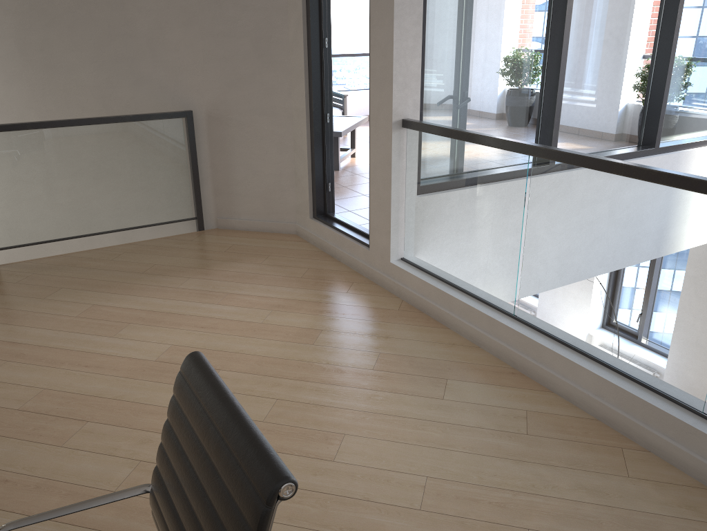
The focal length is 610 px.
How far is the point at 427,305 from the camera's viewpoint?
3.65 m

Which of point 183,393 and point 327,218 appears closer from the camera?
point 183,393

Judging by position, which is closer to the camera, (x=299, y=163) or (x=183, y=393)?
(x=183, y=393)

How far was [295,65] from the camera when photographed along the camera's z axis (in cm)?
458

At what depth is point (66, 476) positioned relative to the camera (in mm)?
2370

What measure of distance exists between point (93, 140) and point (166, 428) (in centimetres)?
390

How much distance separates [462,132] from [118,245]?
3.02 metres

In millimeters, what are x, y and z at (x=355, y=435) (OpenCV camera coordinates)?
(10, 721, 2595)

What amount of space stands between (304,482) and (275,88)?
3291 millimetres

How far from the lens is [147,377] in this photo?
304 cm

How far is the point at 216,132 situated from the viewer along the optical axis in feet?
16.4

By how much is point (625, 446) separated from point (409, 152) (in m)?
2.01

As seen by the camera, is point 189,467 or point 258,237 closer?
point 189,467

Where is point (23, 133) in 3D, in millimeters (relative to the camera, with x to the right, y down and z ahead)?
(-2347, -936, 4359)

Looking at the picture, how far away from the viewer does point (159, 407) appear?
2.80 metres

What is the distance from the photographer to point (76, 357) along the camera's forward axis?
3236 millimetres

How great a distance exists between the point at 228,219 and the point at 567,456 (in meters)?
3.57

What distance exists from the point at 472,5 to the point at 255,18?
1664 mm

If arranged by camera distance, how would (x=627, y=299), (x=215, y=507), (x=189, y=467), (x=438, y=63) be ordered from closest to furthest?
(x=215, y=507) < (x=189, y=467) < (x=627, y=299) < (x=438, y=63)

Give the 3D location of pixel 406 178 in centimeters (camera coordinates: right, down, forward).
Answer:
(33, -54, 378)

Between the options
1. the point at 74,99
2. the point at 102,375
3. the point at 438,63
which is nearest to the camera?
the point at 102,375

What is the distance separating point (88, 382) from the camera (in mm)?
3000

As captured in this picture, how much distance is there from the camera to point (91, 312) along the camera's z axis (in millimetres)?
3751
